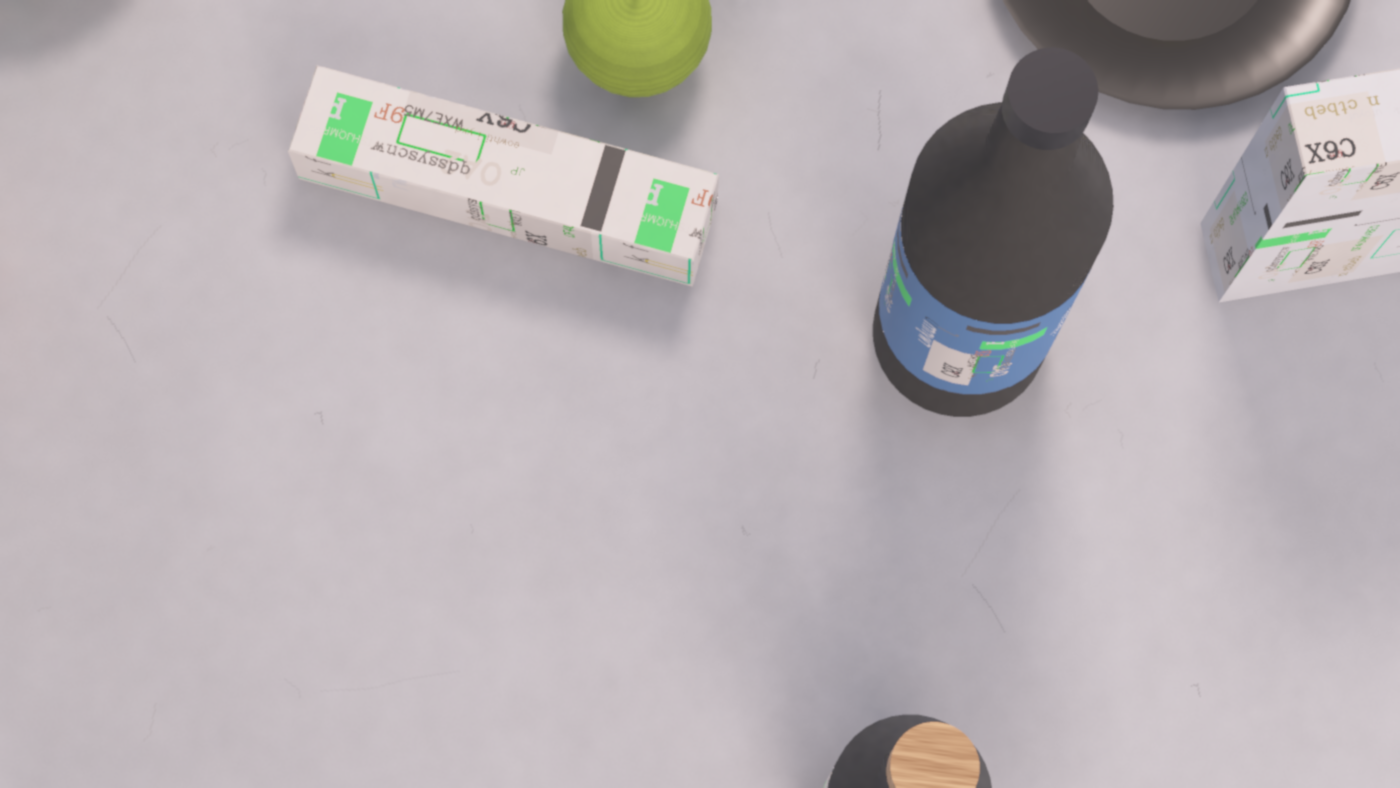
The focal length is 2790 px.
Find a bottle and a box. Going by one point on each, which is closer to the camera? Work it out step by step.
Bottle: at (995, 241), depth ≈ 100.1 cm
Box: at (504, 175), depth ≈ 118.7 cm
Depths: 100.1 < 118.7
Answer: bottle
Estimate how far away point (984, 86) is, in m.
1.241
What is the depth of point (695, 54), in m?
1.201
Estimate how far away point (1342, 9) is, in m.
1.236
